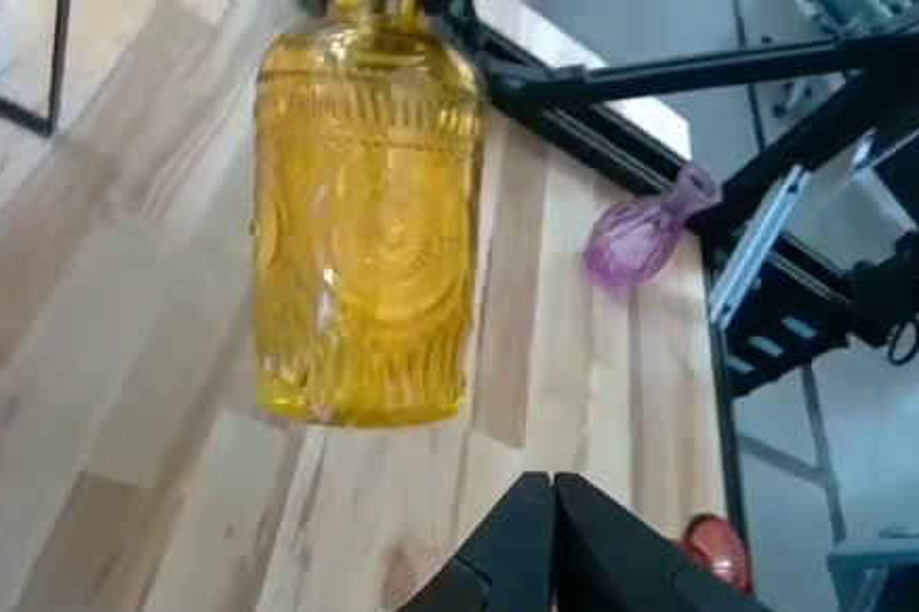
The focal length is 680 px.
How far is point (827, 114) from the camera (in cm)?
56.1
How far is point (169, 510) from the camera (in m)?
0.300
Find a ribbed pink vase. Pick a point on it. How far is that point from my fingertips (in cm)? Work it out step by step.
Where the fingertips would meet: at (559, 504), depth ≈ 11.0 cm
Ribbed pink vase: at (640, 228), depth ≈ 51.2 cm
Forward = object depth - fingertip depth = 51.2 - 11.0 = 40.2 cm
Right of the fingertips ≈ 9.8 cm
Down from the fingertips ≈ -13.7 cm
Total distance = √(forward² + right² + down²) = √(40.2² + 9.8² + (-13.7)²) = 43.6 cm
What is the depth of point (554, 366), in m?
0.478
